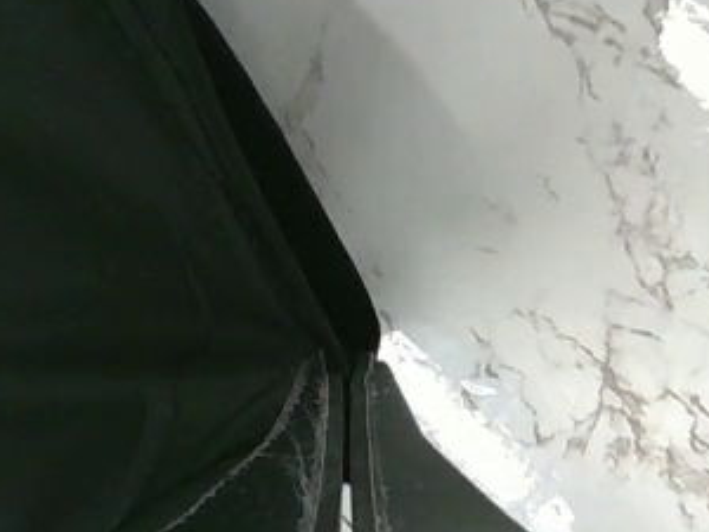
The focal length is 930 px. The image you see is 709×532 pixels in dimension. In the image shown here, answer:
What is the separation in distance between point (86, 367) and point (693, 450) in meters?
0.125

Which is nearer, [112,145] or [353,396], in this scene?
[353,396]

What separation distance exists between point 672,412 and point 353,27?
0.316ft

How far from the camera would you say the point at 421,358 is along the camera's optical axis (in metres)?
0.188

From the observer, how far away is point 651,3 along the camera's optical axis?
15.7 centimetres

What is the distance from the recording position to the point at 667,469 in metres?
0.184

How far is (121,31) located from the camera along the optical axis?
6.85 inches

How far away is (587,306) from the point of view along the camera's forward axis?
0.177 m

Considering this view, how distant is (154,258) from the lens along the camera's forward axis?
0.184 metres

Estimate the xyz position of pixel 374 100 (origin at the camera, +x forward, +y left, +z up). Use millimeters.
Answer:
(173, -4, 31)

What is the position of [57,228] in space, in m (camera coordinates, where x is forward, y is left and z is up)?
(0.186, 0.060, 0.008)

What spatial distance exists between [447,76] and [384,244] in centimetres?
3.5

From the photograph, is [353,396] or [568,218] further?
[568,218]

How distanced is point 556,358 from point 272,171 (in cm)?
6.6

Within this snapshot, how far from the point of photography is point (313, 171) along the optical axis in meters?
0.180

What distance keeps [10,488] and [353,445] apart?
0.129 meters

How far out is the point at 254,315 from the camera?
186mm

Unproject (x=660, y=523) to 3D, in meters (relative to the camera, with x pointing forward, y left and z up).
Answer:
(0.188, -0.063, -0.053)

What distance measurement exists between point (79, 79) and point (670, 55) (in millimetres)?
109

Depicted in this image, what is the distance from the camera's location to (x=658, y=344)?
17.6 centimetres
